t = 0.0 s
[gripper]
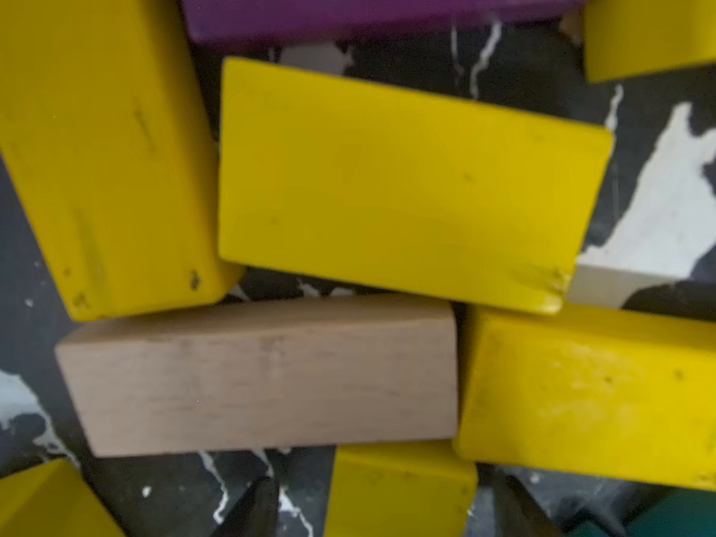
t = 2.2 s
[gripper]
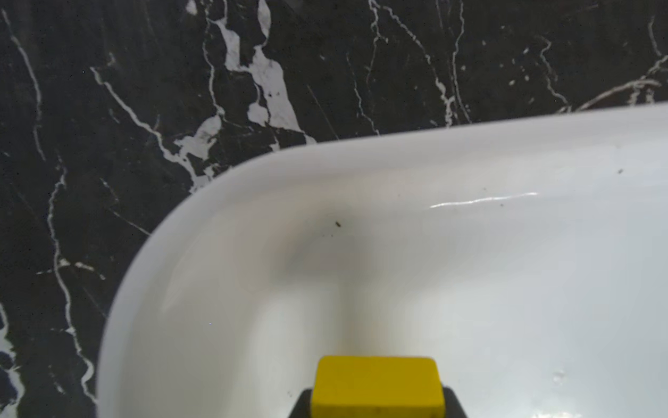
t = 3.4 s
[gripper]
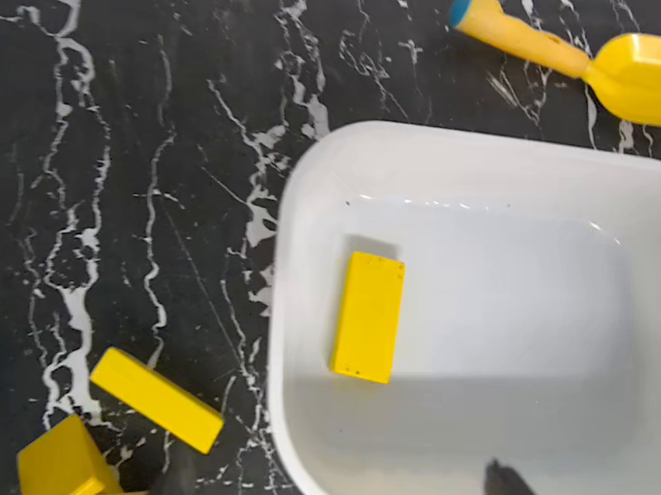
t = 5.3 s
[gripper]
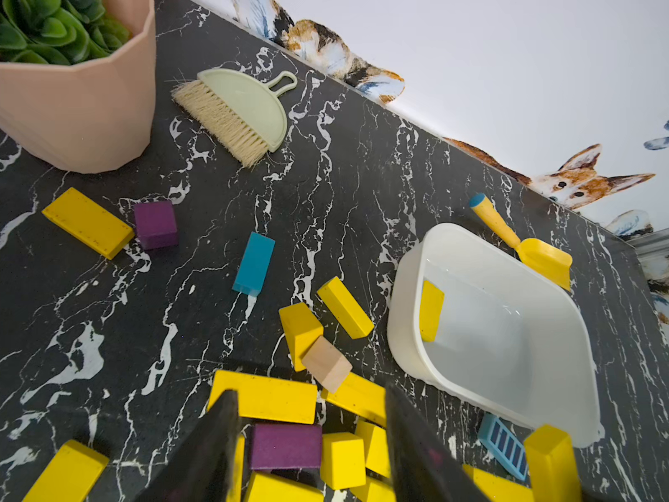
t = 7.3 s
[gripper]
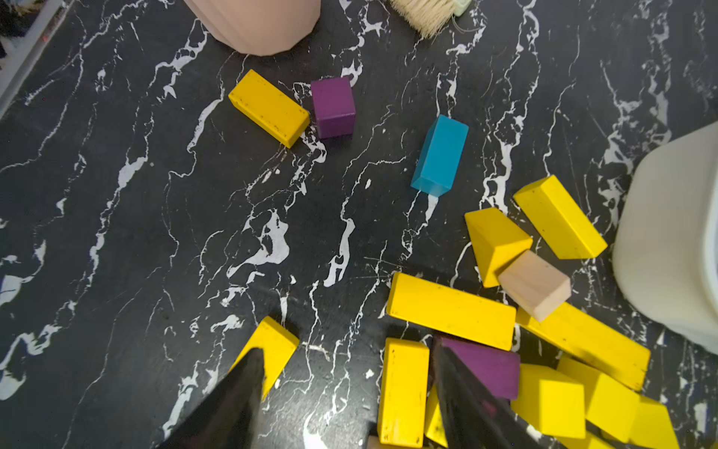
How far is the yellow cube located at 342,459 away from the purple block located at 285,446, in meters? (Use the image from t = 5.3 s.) 0.047 m
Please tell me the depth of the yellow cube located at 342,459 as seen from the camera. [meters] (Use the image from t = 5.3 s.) 0.230 m
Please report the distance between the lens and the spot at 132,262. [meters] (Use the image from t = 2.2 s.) 0.146 m
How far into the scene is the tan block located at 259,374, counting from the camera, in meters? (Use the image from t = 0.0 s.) 0.078 m
